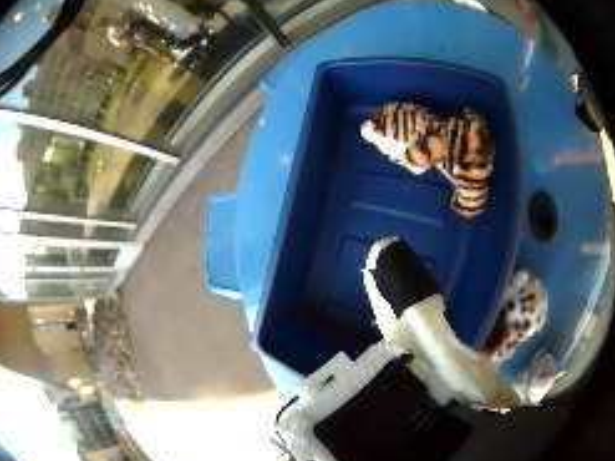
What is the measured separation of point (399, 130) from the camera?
173 millimetres

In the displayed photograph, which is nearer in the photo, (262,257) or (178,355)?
(262,257)

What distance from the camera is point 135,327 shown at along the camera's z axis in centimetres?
208.8

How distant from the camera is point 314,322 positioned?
27.7 centimetres

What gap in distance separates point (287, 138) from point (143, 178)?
73.74 inches

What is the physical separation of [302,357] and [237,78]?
1.678 meters

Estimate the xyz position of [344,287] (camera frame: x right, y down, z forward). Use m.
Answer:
(0.055, 0.081, 0.267)

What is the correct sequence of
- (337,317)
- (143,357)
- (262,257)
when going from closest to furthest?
1. (337,317)
2. (262,257)
3. (143,357)

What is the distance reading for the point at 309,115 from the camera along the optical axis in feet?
0.651

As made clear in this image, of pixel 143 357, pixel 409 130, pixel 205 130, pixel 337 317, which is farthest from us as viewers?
pixel 143 357

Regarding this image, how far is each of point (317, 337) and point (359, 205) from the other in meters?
0.202

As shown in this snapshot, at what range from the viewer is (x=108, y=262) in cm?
181.5

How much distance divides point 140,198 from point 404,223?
2269mm

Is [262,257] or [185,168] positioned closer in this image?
[262,257]

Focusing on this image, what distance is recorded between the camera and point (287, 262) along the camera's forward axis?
0.226 metres

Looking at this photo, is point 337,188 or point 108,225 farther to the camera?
point 108,225

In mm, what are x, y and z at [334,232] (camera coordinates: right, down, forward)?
(40, 4, 276)

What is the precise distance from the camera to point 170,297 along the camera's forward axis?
1.637 m

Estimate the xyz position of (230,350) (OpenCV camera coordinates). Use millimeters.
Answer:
(-585, 972, 1283)

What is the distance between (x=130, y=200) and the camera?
1.454m

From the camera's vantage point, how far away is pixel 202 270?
1444 mm

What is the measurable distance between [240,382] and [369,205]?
172.5cm

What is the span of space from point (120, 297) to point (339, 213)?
14.292 ft
